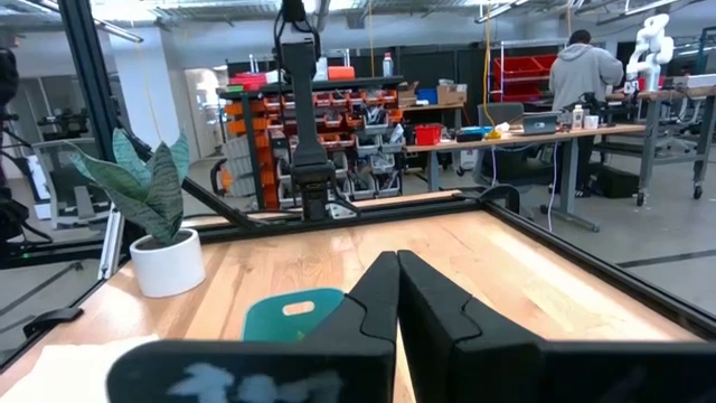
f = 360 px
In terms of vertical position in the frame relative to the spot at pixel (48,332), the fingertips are further up.
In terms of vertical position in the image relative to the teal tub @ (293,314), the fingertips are further up.
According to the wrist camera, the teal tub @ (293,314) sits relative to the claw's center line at 205 mm down.
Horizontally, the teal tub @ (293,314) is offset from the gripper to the left.
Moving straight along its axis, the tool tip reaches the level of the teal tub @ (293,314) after 244 mm.
